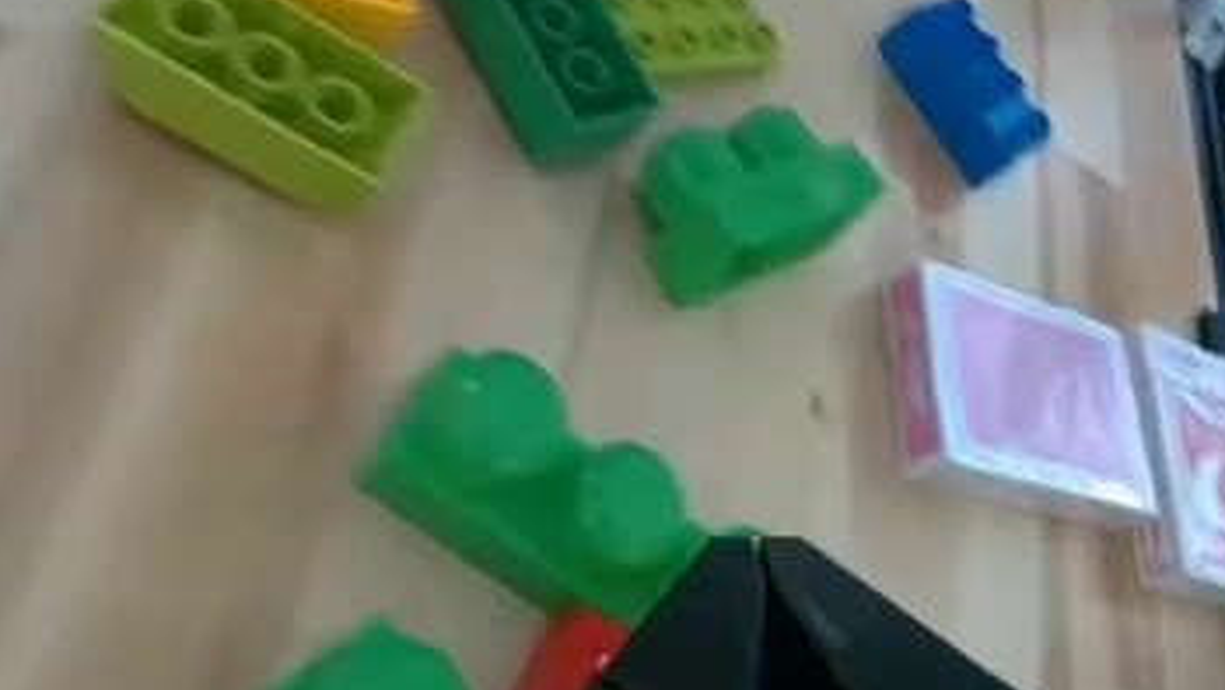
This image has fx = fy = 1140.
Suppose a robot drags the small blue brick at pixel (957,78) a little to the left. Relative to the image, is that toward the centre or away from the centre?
Toward the centre.
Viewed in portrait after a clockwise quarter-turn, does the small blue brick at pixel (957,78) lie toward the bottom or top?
Bottom.
